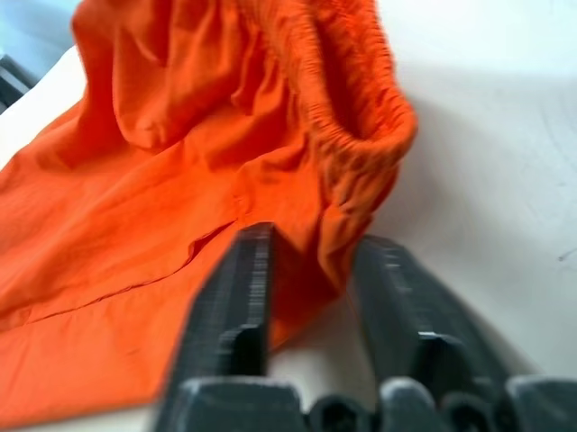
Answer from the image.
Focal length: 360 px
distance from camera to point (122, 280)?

14.4 centimetres

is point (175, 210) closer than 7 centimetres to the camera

no

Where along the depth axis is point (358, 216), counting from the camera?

7.7 centimetres

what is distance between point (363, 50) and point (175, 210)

10.6 centimetres

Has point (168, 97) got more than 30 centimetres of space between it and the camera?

no

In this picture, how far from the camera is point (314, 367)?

10.3 centimetres

